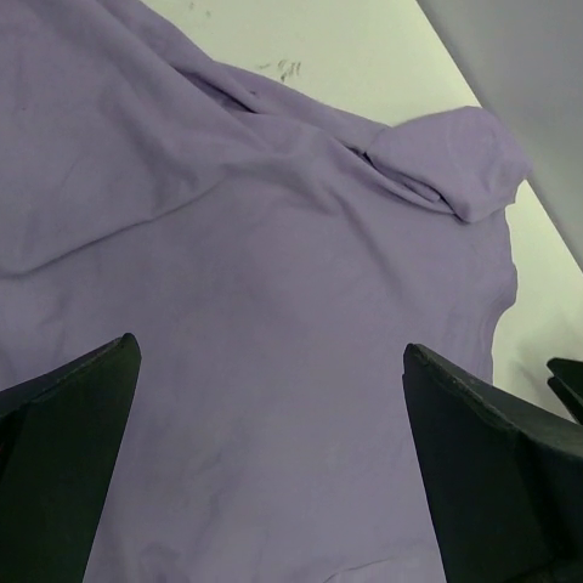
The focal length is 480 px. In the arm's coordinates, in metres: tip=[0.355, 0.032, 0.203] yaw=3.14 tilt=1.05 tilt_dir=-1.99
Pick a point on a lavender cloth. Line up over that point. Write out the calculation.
Lavender cloth: pixel (108, 182)
Going straight down, the gripper lands at: (110, 329)
Error right in the image ≈ -0.003 m
Error up in the image ≈ 0.094 m
Image right, in the arm's axes = (cos(yaw), sin(yaw)) = (cos(3.14), sin(3.14)) = (-1.000, 0.002)
Image up, in the arm's axes = (-sin(yaw), cos(yaw)) = (-0.002, -1.000)
Move = error right * image right + error up * image up = -0.003 * (-1.000, 0.002) + 0.094 * (-0.002, -1.000) = (0.003, -0.094) m
New position = tip + move = (0.355, 0.032) + (0.003, -0.094) = (0.358, -0.062) m
Distance to move = sqrt(0.003^2 + (-0.094)^2) = 0.094 m
Lined up before moving (within 0.02 m)? 0.094 >= 0.02, so no
